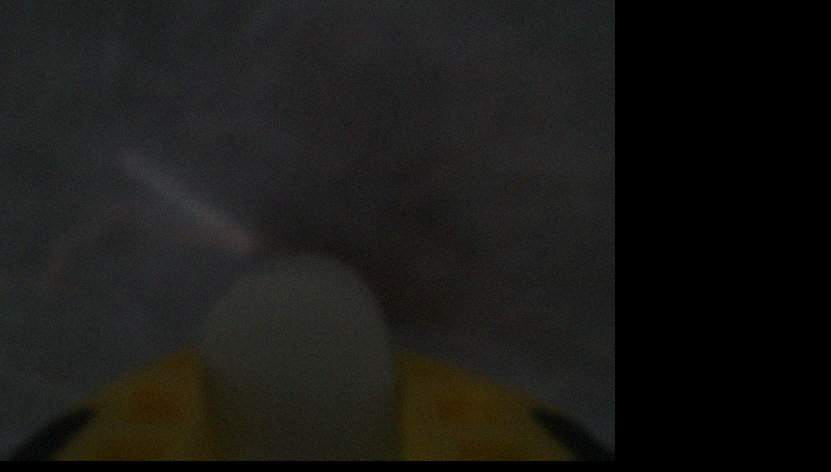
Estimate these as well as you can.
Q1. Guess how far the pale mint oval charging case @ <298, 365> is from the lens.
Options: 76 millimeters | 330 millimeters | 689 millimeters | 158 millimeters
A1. 76 millimeters

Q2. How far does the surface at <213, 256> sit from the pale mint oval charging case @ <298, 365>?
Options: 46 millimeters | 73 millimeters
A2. 46 millimeters

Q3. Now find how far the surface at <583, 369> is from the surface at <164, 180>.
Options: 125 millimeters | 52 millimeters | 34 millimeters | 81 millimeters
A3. 125 millimeters

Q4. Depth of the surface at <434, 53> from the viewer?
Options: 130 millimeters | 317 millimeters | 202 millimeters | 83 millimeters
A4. 83 millimeters

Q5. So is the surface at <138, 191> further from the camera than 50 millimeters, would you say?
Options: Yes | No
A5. Yes

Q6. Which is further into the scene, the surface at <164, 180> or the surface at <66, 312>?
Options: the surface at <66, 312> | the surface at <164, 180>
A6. the surface at <66, 312>

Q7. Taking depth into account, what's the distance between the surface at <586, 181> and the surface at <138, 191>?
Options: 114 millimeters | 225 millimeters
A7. 114 millimeters

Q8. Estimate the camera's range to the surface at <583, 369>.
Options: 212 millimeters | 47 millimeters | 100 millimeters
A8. 100 millimeters

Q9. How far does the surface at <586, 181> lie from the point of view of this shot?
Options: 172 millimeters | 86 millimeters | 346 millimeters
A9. 86 millimeters

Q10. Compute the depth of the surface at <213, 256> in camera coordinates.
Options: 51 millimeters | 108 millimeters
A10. 108 millimeters

